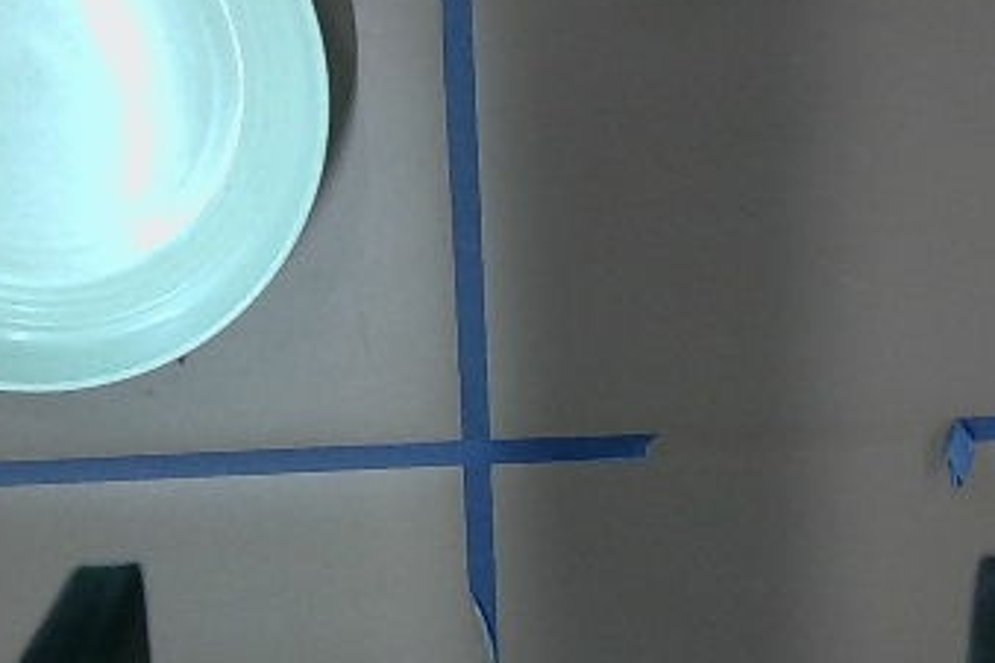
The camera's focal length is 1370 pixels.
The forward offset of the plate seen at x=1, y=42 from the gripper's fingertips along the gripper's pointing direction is 28 cm.
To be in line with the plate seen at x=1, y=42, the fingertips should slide 16 cm to the left.
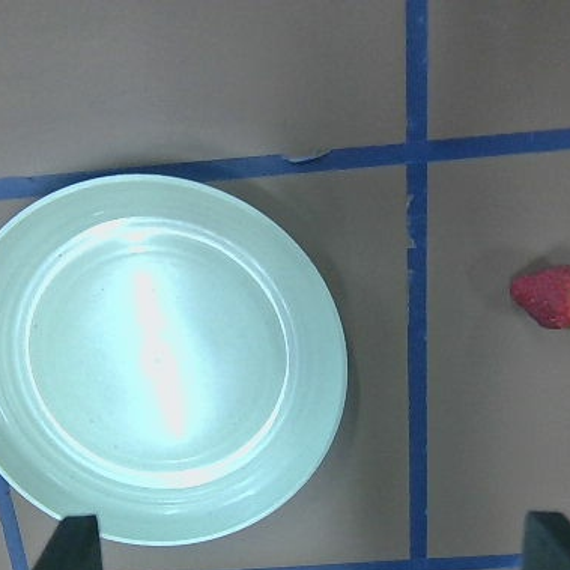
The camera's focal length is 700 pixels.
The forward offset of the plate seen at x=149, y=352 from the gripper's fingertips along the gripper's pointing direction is 21 cm.
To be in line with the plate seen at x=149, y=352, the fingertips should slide 7 cm to the left.
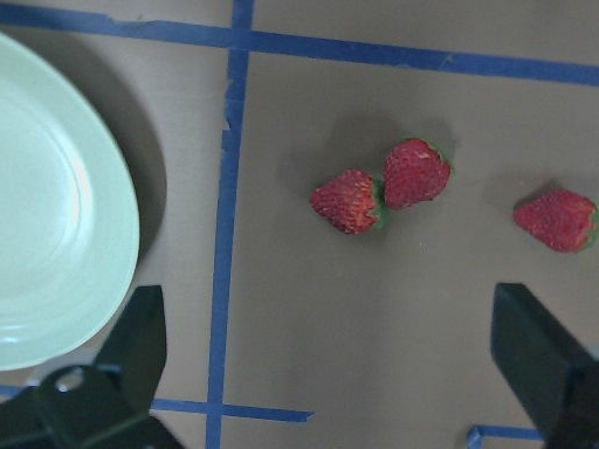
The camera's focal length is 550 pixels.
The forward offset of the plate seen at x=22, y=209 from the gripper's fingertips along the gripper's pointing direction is 13 cm.
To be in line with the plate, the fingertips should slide 15 cm to the left.
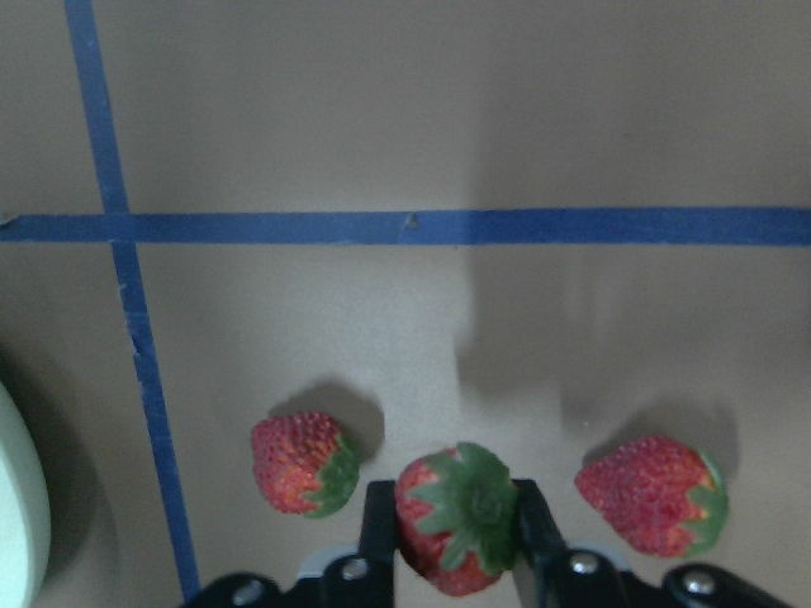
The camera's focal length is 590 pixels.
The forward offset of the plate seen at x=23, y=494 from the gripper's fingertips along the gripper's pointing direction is 5 cm.
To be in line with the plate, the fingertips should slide 15 cm to the left.
